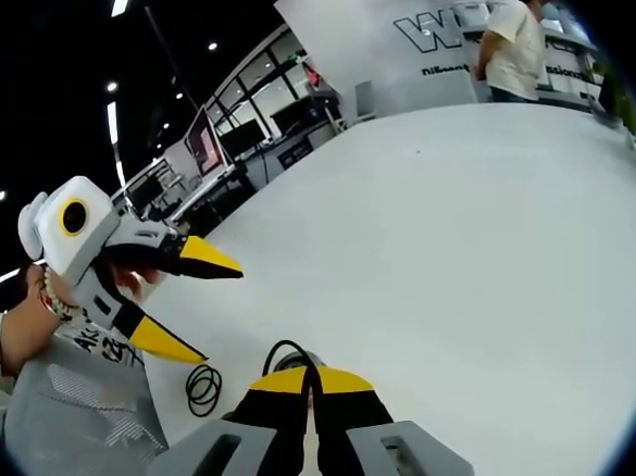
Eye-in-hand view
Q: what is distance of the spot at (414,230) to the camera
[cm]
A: Estimated at 23 cm.
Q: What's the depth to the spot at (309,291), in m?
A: The depth is 0.23 m.
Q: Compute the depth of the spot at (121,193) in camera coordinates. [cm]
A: Somewhere near 382 cm.
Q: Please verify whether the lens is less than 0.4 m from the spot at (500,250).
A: yes
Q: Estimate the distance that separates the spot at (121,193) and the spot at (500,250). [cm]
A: Approximately 606 cm.
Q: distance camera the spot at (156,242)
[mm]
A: I'd estimate 148 mm.
